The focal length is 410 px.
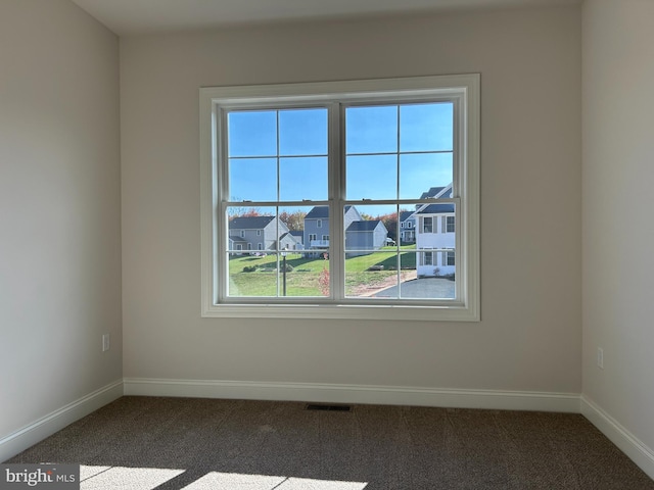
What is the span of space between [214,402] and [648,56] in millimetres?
3467

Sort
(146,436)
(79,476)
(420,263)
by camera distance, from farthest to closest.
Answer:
(420,263), (146,436), (79,476)

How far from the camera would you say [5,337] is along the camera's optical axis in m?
2.31

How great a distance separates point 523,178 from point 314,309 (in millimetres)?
1789

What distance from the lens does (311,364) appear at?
10.3 feet

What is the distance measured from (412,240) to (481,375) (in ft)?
3.60

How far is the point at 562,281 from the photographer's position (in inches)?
114

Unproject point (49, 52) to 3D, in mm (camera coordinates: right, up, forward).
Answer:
(-1761, 1222, 2607)

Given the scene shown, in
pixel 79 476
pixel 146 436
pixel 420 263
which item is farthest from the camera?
pixel 420 263

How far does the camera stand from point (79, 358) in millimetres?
2867

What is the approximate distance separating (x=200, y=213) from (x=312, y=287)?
1.05 metres

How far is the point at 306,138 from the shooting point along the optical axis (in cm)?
325

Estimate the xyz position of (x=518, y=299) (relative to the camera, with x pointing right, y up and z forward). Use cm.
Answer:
(137, -39, 294)

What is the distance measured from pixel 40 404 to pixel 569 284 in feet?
11.7

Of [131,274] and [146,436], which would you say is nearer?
[146,436]

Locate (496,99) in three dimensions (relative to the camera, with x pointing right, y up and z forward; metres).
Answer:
(1.20, 1.04, 2.93)

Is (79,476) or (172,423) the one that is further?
(172,423)

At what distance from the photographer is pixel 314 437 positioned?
2.54m

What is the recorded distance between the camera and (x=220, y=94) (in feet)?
10.4

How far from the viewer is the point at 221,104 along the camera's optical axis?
3.27 m

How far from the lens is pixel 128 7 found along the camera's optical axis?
2.86 meters

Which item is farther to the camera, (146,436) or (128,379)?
(128,379)

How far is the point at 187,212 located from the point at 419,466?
2375 millimetres
